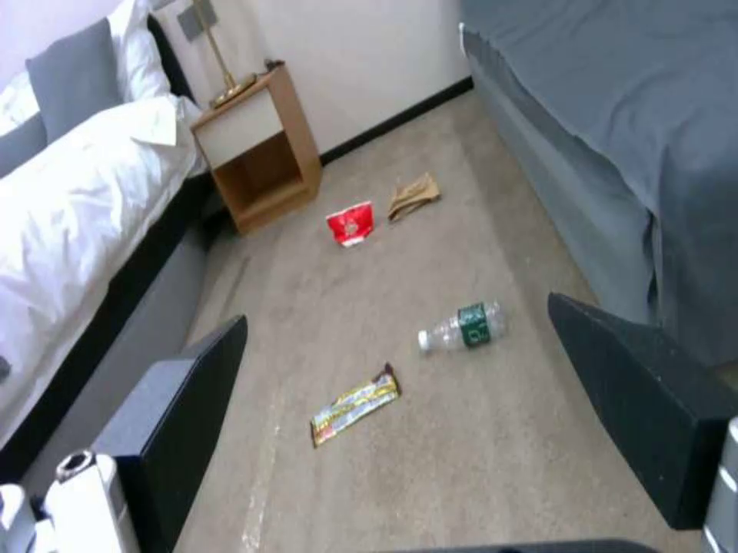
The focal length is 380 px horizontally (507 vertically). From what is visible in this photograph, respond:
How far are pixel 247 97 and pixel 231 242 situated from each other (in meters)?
0.544

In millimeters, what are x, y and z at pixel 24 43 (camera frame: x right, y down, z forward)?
(-1579, -794, 1734)

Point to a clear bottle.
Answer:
(466,328)

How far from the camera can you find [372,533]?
2.040ft

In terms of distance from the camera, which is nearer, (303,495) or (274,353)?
(303,495)

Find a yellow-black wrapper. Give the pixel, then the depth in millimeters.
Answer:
(356, 403), 822 millimeters

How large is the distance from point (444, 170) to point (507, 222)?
412 mm

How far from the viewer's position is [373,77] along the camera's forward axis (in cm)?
182.4

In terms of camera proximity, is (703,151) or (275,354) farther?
(275,354)

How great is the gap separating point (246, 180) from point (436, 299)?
4.486 feet

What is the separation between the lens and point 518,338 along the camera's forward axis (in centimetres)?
75.6

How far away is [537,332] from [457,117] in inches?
43.60

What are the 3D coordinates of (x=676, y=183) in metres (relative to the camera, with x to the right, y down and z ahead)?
(0.332, -0.072, 0.402)

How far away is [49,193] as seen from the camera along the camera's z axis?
3.333 ft

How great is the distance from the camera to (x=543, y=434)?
24.02 inches

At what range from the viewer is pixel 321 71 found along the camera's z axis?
1.817 metres

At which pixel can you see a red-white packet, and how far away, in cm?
(350, 222), 130.5 cm

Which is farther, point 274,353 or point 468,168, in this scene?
point 468,168

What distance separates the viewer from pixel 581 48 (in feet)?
2.439

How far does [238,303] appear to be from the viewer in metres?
1.377
